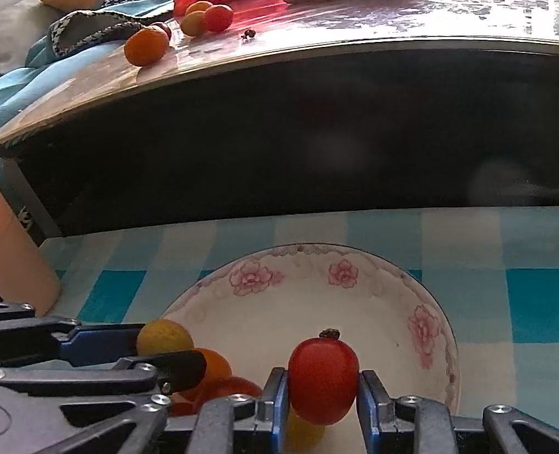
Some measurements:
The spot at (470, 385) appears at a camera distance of 192 mm.
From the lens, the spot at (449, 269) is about 253 mm away.
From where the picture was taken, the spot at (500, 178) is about 254 mm away.
